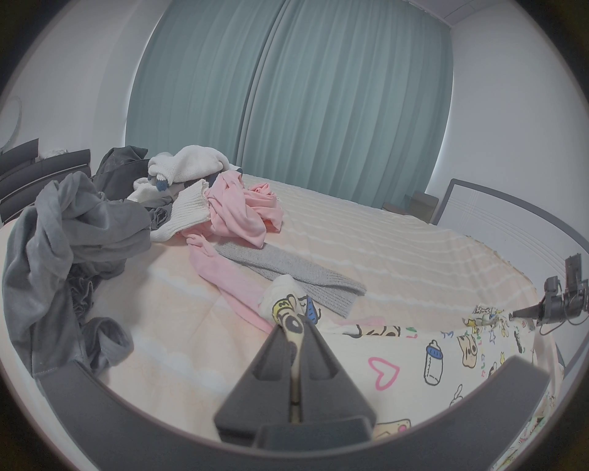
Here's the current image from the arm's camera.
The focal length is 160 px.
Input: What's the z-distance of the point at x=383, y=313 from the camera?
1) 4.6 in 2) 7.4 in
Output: 2
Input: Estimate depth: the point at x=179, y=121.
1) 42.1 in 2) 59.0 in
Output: 1
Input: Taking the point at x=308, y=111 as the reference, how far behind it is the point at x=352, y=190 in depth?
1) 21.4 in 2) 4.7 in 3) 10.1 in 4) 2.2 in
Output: 3
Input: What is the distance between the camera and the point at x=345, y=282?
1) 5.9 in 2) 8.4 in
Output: 2
